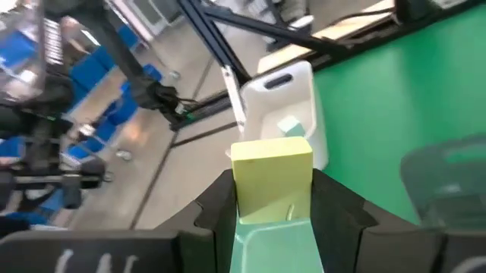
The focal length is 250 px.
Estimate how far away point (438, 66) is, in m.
0.364
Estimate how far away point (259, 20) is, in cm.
47.5
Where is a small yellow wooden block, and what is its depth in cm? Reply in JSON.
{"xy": [270, 161], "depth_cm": 9.1}
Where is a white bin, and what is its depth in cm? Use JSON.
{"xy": [281, 98], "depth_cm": 48.2}
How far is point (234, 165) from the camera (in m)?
0.092
